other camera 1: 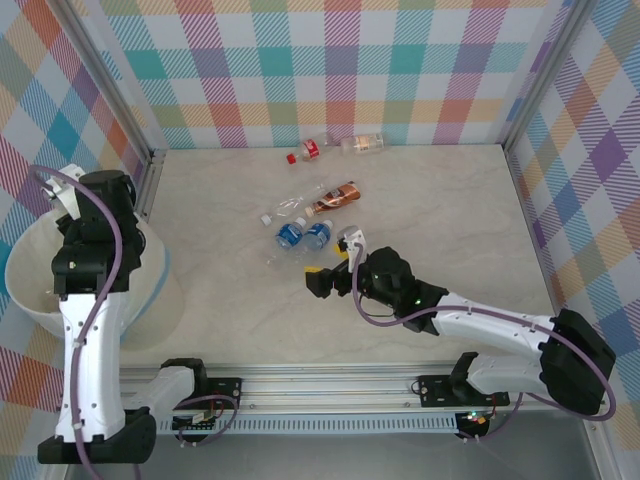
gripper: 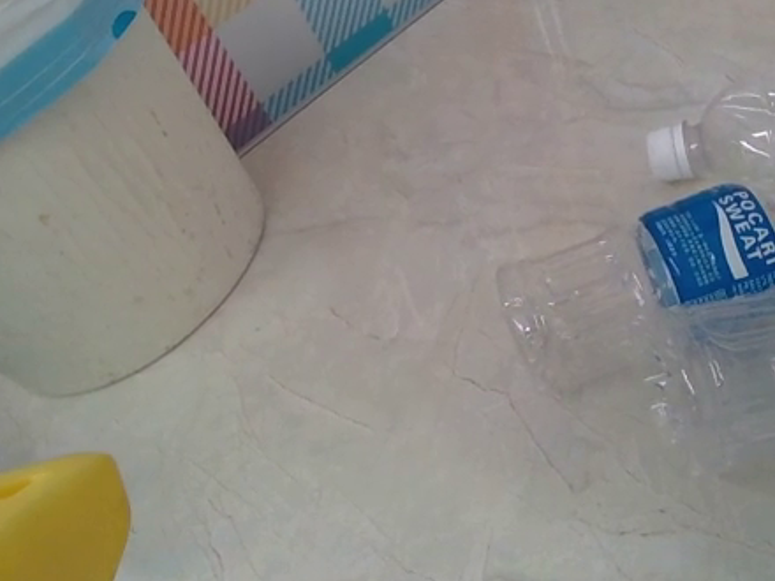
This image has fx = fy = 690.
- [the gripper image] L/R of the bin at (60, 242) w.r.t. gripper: left
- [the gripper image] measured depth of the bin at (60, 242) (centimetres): 37.9
